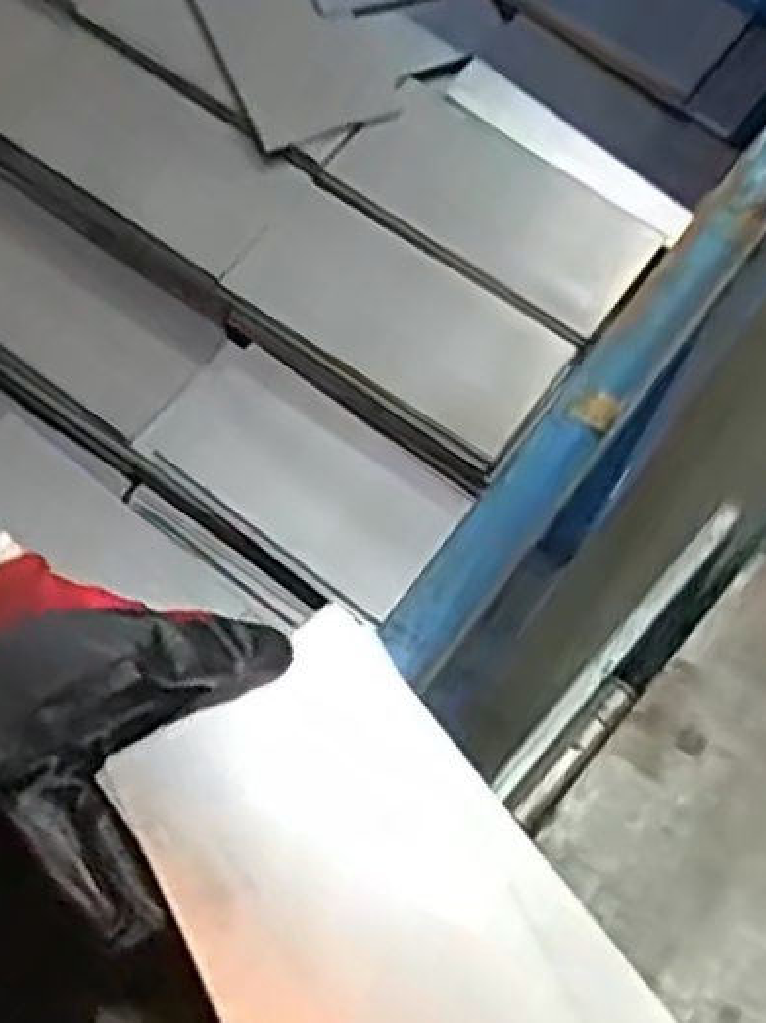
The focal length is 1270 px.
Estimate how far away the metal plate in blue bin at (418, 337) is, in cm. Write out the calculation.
Opposite edges: (264, 232), (533, 407)
True span ≈ 25.1 cm
Span in the image = √((533 − 264)² + (407 − 232)²) = 321 px
Depth = focal length × true span ÷ span in the image = 1270 × 25.1 ÷ 321 = 99.3 cm
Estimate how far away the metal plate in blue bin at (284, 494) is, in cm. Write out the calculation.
Opposite edges: (186, 385), (425, 563)
True span ≈ 23.2 cm
Span in the image = √((425 − 186)² + (563 − 385)²) = 298 px
Depth = focal length × true span ÷ span in the image = 1270 × 23.2 ÷ 298 = 98.9 cm
